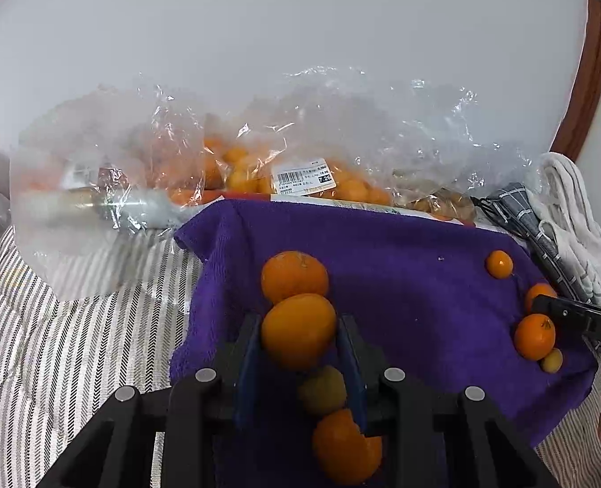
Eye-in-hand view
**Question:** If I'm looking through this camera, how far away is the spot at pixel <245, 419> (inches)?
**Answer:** 2.7

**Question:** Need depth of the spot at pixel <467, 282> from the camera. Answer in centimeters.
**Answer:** 22.7

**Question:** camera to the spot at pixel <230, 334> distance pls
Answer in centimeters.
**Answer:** 11.5

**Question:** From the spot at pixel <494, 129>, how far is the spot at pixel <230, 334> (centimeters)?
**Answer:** 50.8

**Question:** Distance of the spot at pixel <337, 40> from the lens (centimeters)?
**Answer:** 24.8

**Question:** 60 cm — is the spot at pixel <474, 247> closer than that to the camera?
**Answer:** Yes

